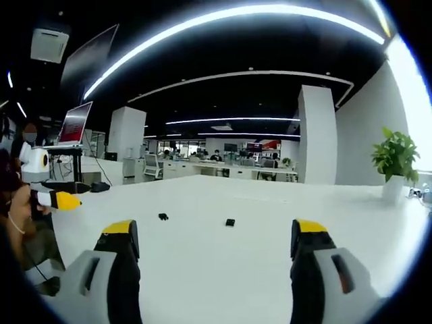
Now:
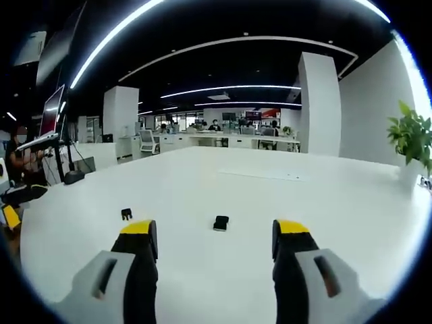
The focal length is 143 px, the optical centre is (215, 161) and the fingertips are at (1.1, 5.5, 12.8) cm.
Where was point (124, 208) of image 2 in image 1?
[160, 213]
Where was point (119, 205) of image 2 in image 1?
[152, 212]
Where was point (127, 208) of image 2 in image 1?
[162, 213]
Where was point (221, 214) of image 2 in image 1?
[230, 218]
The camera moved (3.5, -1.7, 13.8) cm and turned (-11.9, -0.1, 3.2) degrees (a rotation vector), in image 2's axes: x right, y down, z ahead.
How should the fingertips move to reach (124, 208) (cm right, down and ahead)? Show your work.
In image 1: (160, 213)
Lens distortion: too large to triangulate
Depth ≈ 21.3 cm
Right of the camera ≈ -16.8 cm
Down from the camera ≈ 8.7 cm
From the fingertips = (right, down, depth) - fingertips = (-16.8, 8.7, 21.3) - (1.1, 5.5, 12.8) = (-17.9, 3.2, 8.5) cm
Between the fingers? no
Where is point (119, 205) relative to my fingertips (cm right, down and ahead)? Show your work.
In image 1: (152, 212)
Lens distortion: too large to triangulate
Depth ≈ 23.6 cm
Right of the camera ≈ -19.8 cm
Down from the camera ≈ 9.1 cm
From the fingertips = (right, down, depth) - fingertips = (-19.8, 9.1, 23.6) - (1.1, 5.5, 12.8) = (-20.9, 3.6, 10.8) cm
Between the fingers? no
